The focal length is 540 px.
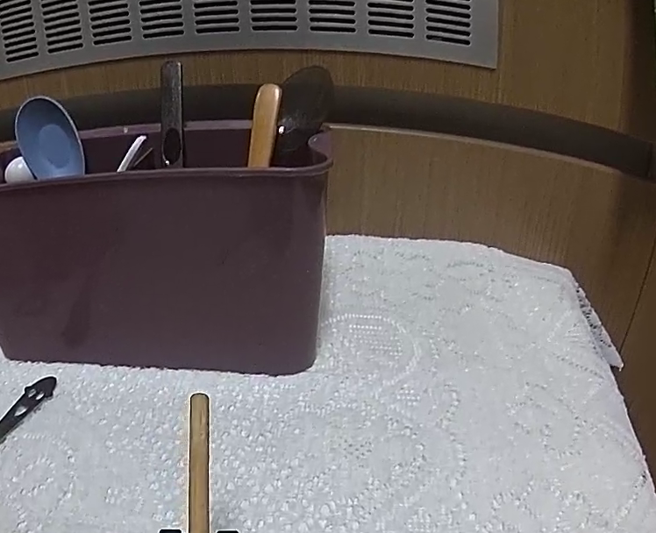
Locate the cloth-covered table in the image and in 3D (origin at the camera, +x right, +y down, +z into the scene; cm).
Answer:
[464,472], at (6.0, 8.2, 21.1)

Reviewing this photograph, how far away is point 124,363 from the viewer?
0.259 metres

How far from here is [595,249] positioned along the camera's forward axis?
38.8cm

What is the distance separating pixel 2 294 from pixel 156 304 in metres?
0.085

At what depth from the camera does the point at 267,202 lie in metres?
0.218

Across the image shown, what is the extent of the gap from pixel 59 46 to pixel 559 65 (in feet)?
1.136

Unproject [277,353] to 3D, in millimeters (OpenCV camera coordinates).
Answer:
(-24, 42, 255)

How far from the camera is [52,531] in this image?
167 mm

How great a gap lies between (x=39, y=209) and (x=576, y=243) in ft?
1.184

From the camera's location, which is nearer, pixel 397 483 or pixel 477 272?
pixel 397 483

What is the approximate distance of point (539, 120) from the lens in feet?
1.175

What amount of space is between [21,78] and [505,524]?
0.422 metres

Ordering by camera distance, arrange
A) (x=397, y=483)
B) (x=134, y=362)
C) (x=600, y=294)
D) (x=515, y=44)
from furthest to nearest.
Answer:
(x=600, y=294) > (x=515, y=44) > (x=134, y=362) > (x=397, y=483)

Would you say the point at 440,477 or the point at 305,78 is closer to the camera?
the point at 440,477

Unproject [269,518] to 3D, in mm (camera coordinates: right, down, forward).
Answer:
(-20, 93, 185)

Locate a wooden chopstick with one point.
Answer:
(198, 463)

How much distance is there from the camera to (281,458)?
212 millimetres

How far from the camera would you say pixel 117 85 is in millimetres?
357

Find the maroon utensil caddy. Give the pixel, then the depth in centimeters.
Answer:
(148,270), 23.3 centimeters

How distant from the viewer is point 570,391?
261 mm
